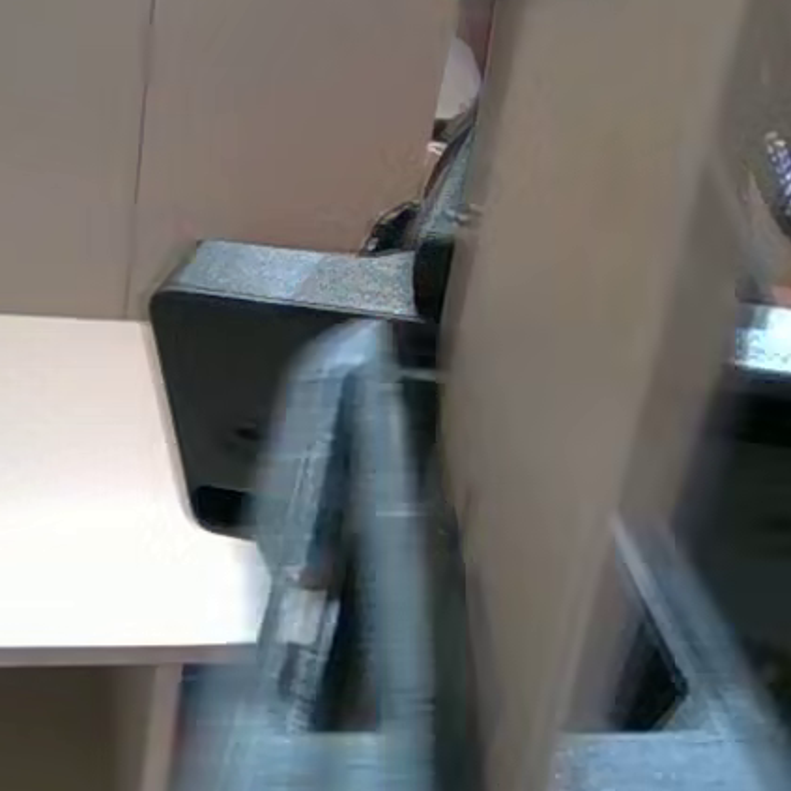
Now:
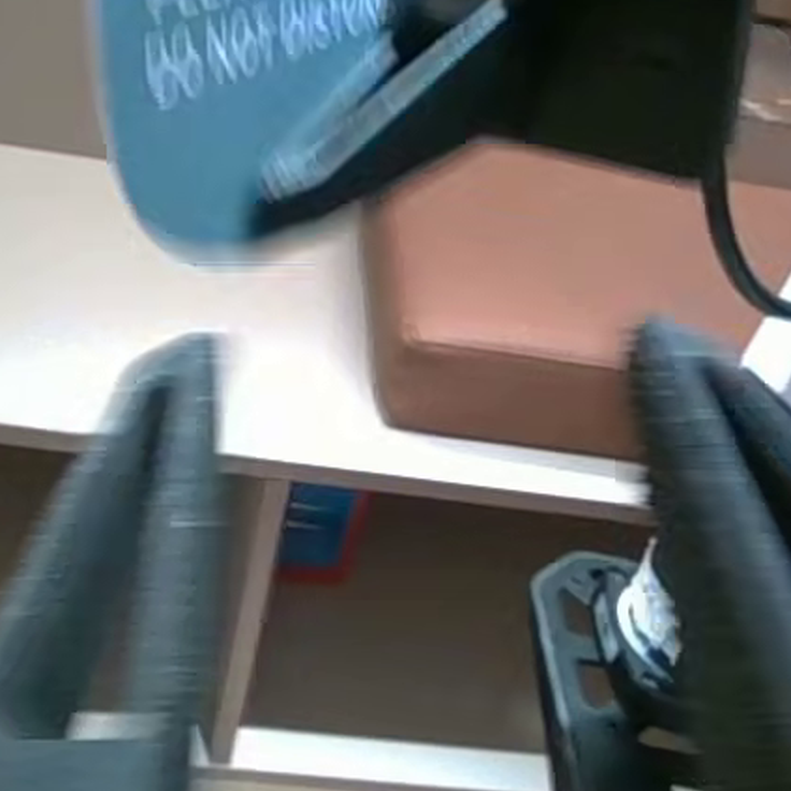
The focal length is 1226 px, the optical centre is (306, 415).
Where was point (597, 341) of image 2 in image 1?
hidden
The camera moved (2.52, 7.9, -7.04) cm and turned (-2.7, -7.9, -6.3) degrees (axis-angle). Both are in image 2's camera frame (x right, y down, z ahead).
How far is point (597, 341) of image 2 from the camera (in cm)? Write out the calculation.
Match in image 1: hidden, so can't triangulate
Depth by eye ≈ 101.6 cm
